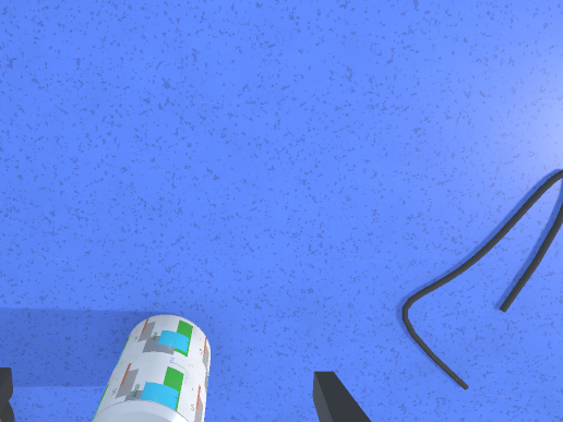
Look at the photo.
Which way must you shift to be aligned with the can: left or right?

Should be left.

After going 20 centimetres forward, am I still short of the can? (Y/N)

N

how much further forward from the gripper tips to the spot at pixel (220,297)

I'd say 19.7 centimetres.

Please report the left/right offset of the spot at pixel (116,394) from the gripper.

That's 4.8 centimetres to the left.

